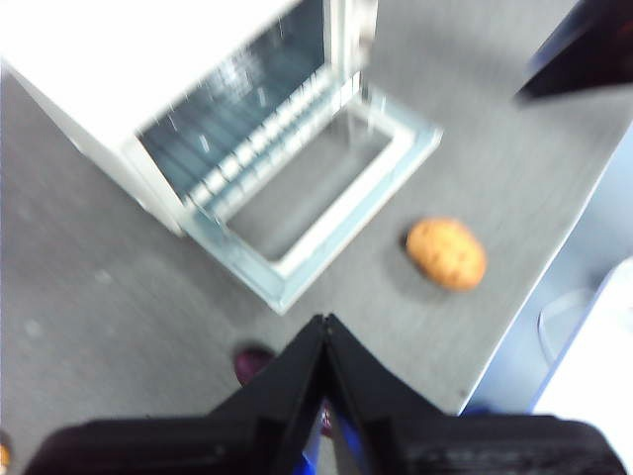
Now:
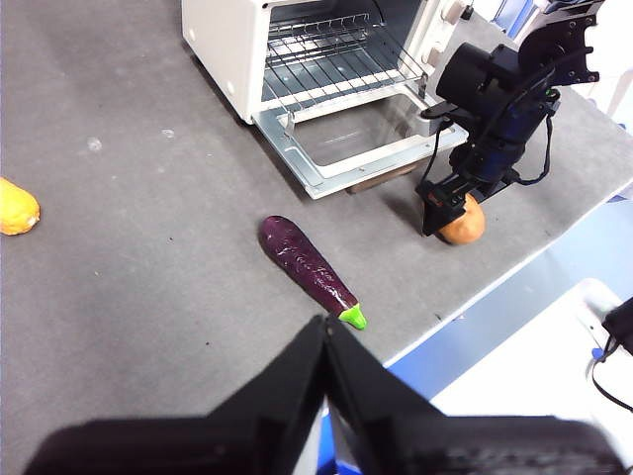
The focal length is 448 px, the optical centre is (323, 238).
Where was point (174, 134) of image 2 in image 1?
[110, 274]
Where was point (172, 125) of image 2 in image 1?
[104, 263]
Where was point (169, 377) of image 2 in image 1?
out of view
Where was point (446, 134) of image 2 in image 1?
[408, 149]
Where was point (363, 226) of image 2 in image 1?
[348, 305]
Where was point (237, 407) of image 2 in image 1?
on the gripper
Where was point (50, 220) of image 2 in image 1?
[24, 443]
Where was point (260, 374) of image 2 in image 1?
on the gripper
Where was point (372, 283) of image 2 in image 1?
hidden
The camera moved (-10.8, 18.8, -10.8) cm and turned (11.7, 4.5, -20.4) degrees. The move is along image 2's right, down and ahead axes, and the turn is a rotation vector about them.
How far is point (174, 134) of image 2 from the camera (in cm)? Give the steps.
Match in image 1: (110, 274)
Lens distortion: small
With the camera's turn undone = (110, 274) rotated by (-11.7, -4.5, 20.4) degrees = (45, 281)
Disparity in y = 281 - 134 = 147 px
Pixels from centre = 281 - 238 = 43 px
Depth = (focal length × move down - pixels from centre × move ahead) / disparity = (448 × 18.8 - 43 × (-10.8)) / 147 = (8422.4 - (-464.4)) / 147 = 8886.8 / 147 = 60.5 cm
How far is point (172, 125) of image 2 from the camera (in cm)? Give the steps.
Match in image 1: (104, 263)
Lens distortion: small
With the camera's turn undone = (104, 263) rotated by (-11.7, -4.5, 20.4) degrees = (44, 268)
Disparity in y = 268 - 125 = 143 px
Pixels from centre = 268 - 238 = 30 px
Depth = (focal length × move down - pixels from centre × move ahead) / disparity = (448 × 18.8 - 30 × (-10.8)) / 143 = (8422.4 - (-324)) / 143 = 8746.4 / 143 = 61.2 cm
